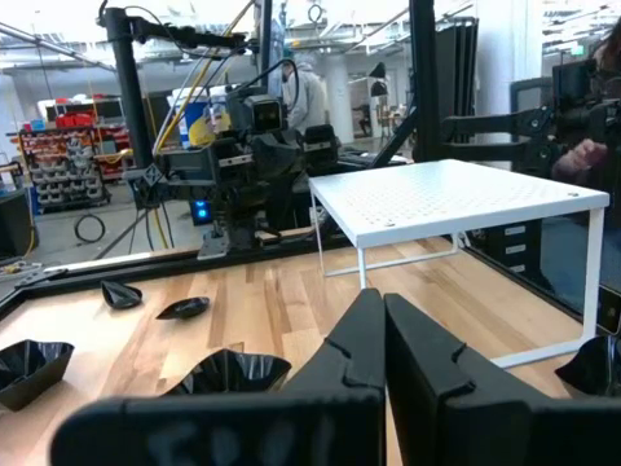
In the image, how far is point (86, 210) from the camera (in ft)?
13.50

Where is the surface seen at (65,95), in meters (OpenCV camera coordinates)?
(-2.216, -1.253, 4.013)

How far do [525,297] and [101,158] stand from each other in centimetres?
424.6

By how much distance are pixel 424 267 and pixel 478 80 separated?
2.97 metres

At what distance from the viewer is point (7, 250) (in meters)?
3.29

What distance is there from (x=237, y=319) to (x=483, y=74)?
10.257ft

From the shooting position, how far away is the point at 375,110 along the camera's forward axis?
336.8 centimetres

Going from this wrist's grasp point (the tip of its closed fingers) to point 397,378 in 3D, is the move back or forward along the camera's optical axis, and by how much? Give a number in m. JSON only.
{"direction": "back", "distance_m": 0.026}

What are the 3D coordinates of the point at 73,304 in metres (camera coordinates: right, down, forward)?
(-0.333, 0.102, 0.620)

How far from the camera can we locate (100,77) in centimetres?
399.7

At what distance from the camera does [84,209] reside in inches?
164.02

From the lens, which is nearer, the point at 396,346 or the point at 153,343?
the point at 396,346

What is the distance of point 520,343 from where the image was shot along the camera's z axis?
1.292ft

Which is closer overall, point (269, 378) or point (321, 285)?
point (269, 378)

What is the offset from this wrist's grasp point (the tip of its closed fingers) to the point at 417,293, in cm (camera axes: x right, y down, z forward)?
(11.4, 5.5, 40.7)

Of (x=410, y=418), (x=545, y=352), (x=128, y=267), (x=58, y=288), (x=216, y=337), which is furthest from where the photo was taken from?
(x=128, y=267)

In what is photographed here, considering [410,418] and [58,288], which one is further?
[58,288]

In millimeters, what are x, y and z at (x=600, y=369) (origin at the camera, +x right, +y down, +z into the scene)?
(237, 112, 317)

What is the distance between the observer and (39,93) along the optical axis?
3.98m

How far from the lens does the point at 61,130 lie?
12.988 ft

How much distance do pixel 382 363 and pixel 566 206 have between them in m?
0.33

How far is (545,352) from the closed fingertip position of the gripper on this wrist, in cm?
33.9

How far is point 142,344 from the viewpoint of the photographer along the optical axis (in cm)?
49.3

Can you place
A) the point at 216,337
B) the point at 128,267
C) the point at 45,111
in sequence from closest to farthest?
the point at 216,337 → the point at 128,267 → the point at 45,111

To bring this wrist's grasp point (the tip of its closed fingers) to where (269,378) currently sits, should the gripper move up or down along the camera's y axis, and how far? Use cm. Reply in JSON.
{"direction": "down", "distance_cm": 10.9}

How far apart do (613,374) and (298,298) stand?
1.148 feet

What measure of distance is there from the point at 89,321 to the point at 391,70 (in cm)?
341.1
